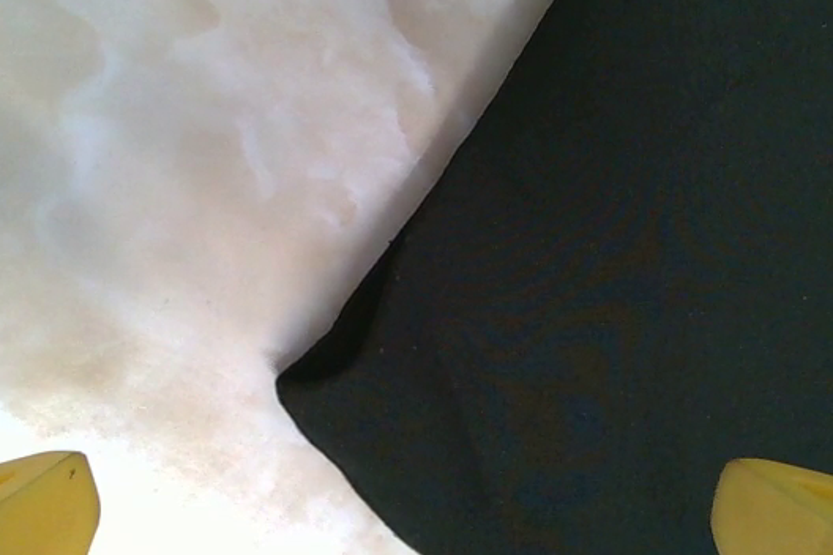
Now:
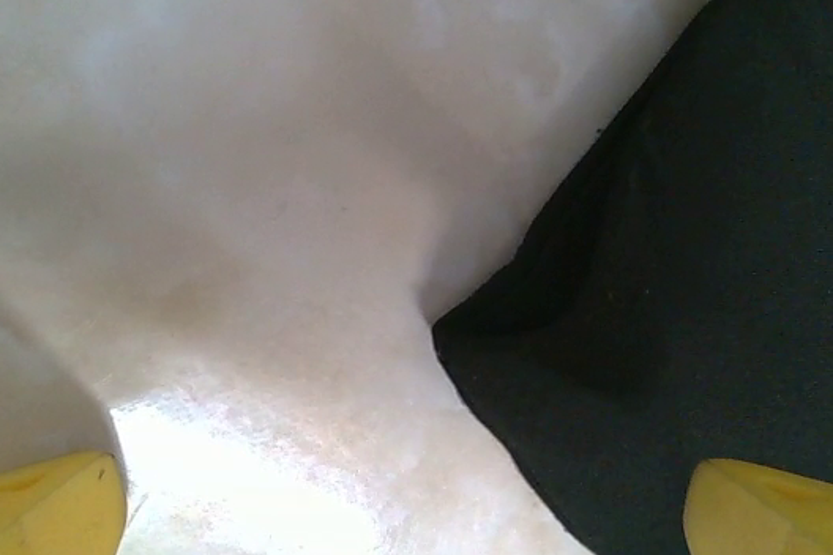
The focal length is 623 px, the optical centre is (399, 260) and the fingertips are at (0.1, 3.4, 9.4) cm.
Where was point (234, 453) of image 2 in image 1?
[134, 477]
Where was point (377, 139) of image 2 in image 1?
[231, 256]
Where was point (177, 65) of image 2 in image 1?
[95, 216]
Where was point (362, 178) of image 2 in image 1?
[221, 281]
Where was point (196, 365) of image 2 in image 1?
[106, 412]
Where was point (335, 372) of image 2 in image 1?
[207, 416]
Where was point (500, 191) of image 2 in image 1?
[321, 285]
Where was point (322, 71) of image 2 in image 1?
[192, 216]
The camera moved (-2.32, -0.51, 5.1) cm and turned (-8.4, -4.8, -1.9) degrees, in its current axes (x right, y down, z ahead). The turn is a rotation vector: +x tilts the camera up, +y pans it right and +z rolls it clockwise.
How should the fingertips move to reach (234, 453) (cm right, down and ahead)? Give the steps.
Match in image 1: (134, 477)
Lens distortion: small
With the camera's turn undone = (134, 477) rotated by (8.4, 4.8, 1.9) degrees = (197, 367)
Parallax in y = 367 - 453 = -86 px
Pixels from centre = 367 - 260 = 107 px
Depth = (focal length * move down - pixels from centre * move ahead) / parallax = (623 * (-0.51) - 107 * 5.1) / (-86) = (-317.73 - 545.7) / (-86) = -863.43 / (-86) = 10.0 cm
Right of the camera = (x - centre x) * depth / focal length = (234 - 399) * 10.0 / 623 = -2.6 cm
Down from the camera = (y - centre y) * depth / focal length = (453 - 260) * 10.0 / 623 = 3.1 cm
Offset = (right, down, depth) - fingertips = (-2.6, 3.1, 10.0) - (0.1, 3.4, 9.4) = (-2.7, -0.3, 0.6) cm
Between the fingers? maybe
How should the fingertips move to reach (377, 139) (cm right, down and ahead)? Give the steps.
Match in image 1: (231, 256)
Lens distortion: small
With the camera's turn undone = (231, 256) rotated by (8.4, 4.8, 1.9) degrees = (286, 160)
Parallax in x = 286 - 377 = -91 px
Pixels from centre = 286 - 399 = -113 px
Depth = (focal length * move right - pixels from centre * move ahead) / parallax = (623 * (-2.32) - (-113) * 5.1) / (-91) = (-1445.36 - (-576.3)) / (-91) = -869.06 / (-91) = 9.6 cm
Right of the camera = (x - centre x) * depth / focal length = (377 - 399) * 9.6 / 623 = -0.3 cm
Down from the camera = (y - centre y) * depth / focal length = (139 - 260) * 9.6 / 623 = -1.9 cm
Offset = (right, down, depth) - fingertips = (-0.3, -1.9, 9.6) - (0.1, 3.4, 9.4) = (-0.4, -5.3, 0.2) cm
Between the fingers? no
